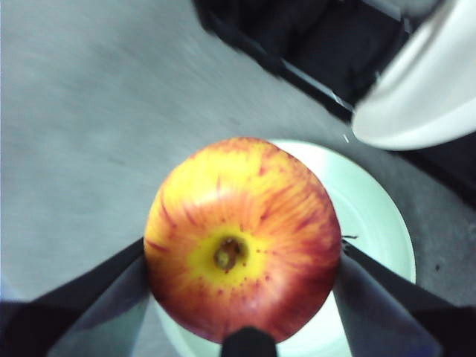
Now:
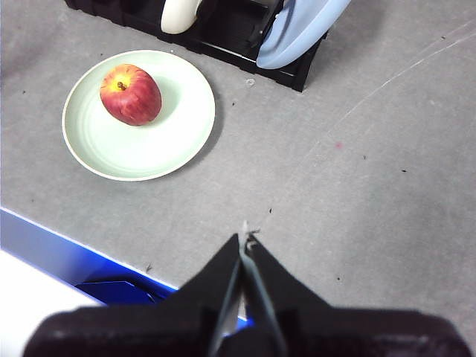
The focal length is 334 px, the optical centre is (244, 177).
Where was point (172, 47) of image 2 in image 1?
[345, 131]
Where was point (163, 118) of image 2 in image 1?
hidden
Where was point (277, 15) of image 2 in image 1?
out of view
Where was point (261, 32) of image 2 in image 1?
out of view
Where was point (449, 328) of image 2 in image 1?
on the gripper
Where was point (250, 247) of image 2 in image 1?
on the gripper
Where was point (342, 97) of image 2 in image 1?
out of view
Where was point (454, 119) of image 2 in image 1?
out of view
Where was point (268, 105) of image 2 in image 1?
out of view
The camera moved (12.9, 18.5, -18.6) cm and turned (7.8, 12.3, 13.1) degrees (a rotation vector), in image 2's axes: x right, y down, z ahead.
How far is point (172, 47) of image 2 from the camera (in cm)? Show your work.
Same point in image 1: (345, 131)
Lens distortion: small
With the camera's turn undone = (345, 131) rotated by (-7.8, -12.3, -13.1) degrees = (263, 165)
Parallax in y = 165 - 47 = 118 px
Pixels from centre = 165 - 177 = -12 px
Depth = (focal length * move down - pixels from centre * move ahead) / parallax = (334 * 18.5 - (-12) * (-18.6)) / 118 = (6179 - 223.2) / 118 = 5955.8 / 118 = 50.5 cm
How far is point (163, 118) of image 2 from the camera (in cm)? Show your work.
Same point in image 1: hidden, so can't triangulate
Depth ~ 46.4 cm
